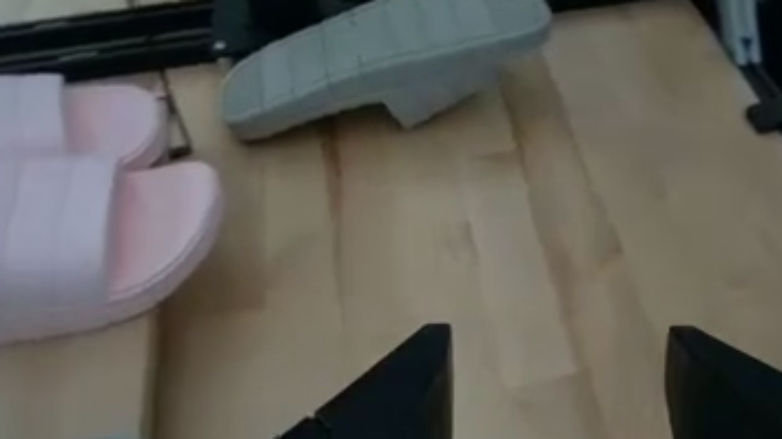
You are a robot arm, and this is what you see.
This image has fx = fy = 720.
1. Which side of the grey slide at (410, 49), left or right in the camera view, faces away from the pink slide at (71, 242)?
Right.
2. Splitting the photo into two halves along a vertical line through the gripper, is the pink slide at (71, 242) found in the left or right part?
Left.
